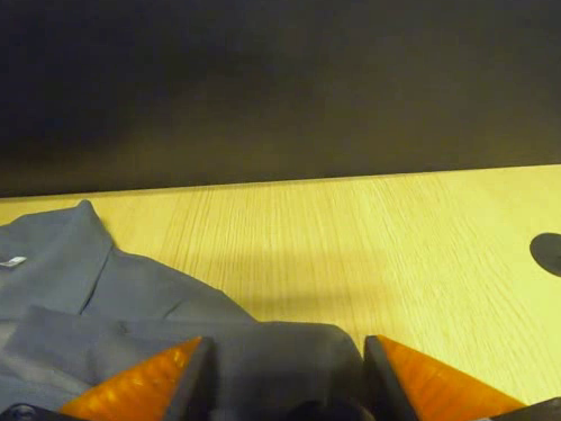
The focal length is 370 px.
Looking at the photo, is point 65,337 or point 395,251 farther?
point 395,251

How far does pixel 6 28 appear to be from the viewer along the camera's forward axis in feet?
0.51

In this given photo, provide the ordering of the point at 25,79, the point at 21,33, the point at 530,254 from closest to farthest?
the point at 21,33, the point at 25,79, the point at 530,254

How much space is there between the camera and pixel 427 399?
89 mm

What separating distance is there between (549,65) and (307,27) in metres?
0.20

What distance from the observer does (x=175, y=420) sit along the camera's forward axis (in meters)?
0.08

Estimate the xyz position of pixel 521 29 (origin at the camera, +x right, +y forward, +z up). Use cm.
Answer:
(17.3, 18.5, 14.3)

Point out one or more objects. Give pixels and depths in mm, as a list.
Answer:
- table [459, 271]: 214 mm

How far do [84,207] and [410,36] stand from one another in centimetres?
27.1

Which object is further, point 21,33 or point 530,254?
point 530,254

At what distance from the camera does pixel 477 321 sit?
18.1 cm

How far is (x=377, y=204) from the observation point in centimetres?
27.8

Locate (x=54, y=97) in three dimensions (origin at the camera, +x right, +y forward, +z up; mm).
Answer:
(-162, 209, 89)

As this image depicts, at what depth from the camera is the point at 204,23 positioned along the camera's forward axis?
181 millimetres

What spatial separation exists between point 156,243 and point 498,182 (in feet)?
0.99

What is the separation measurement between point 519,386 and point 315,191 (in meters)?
0.22

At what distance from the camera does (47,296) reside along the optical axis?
20.0 cm

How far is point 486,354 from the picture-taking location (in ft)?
0.53
